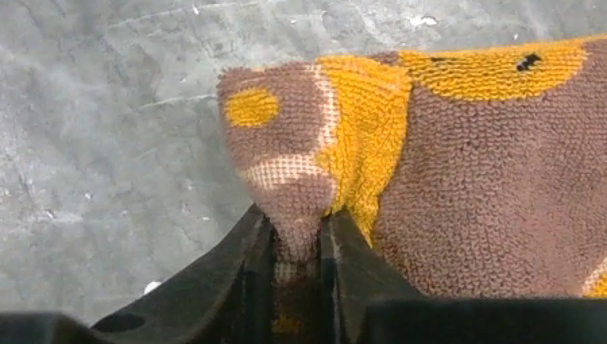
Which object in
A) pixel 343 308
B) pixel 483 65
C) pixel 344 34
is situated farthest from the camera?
pixel 344 34

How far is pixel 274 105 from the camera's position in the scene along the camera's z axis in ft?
0.408

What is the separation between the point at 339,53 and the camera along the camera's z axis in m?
0.161

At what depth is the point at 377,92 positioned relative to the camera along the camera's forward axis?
130 mm

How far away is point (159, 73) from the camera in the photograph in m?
0.156

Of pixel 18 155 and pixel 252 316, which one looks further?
pixel 18 155

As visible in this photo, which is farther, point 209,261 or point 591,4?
point 591,4

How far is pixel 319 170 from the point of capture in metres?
0.126

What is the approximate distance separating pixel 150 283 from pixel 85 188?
0.098 feet

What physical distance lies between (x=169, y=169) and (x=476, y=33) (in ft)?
0.309

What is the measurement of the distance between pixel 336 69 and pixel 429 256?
0.163 ft

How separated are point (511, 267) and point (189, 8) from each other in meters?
0.107

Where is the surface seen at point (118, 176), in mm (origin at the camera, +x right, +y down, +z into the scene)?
(-48, 1, 154)

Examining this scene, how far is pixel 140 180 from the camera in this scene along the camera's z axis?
0.509 feet

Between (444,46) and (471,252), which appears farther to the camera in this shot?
(444,46)

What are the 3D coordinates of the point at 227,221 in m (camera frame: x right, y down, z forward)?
(-0.020, 0.013, 0.157)

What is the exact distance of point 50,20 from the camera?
15.3 cm

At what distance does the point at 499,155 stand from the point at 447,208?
0.059 ft

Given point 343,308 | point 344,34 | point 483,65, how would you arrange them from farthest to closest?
point 344,34 > point 483,65 > point 343,308

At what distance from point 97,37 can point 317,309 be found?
0.090 meters

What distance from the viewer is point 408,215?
139 millimetres

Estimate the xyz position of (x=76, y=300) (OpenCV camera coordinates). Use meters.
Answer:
(-0.058, 0.033, 0.153)

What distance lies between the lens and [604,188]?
0.148 metres
